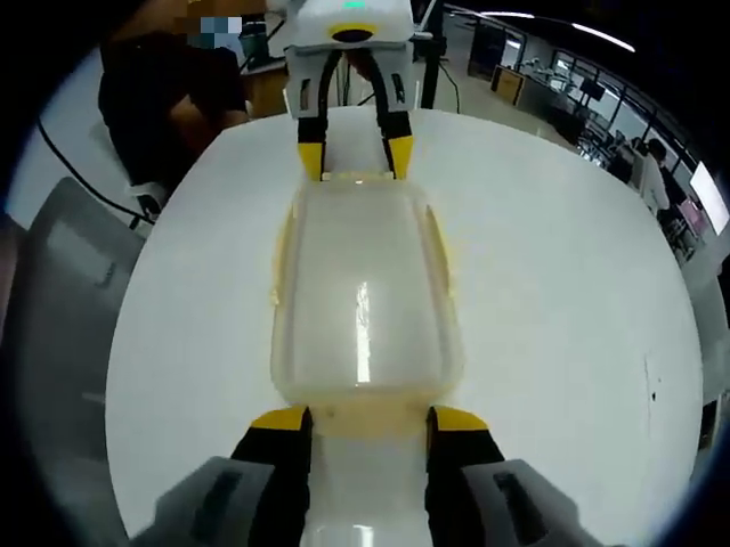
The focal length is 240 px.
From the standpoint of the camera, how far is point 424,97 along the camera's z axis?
0.481 m

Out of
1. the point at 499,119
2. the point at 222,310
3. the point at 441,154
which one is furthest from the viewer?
the point at 499,119

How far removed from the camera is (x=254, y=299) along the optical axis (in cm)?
15.4

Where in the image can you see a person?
[171,96]

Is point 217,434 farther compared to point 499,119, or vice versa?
point 499,119

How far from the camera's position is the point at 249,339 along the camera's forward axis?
0.141 meters

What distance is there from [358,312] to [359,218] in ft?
0.273

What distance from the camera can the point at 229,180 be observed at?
221 mm

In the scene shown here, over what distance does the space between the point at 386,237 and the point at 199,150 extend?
652 mm

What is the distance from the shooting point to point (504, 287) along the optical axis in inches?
6.33

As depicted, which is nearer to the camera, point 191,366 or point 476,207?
point 191,366

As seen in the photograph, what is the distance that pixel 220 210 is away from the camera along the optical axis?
0.197m

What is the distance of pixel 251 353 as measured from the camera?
0.448 ft

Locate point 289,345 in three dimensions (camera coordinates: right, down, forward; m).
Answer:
(-0.048, 0.032, 0.139)

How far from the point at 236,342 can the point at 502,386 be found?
0.175 metres

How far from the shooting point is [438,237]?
0.176 m

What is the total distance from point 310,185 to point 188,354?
7.14 inches

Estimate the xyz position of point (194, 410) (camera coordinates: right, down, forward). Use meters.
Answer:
(-0.116, 0.078, 0.116)
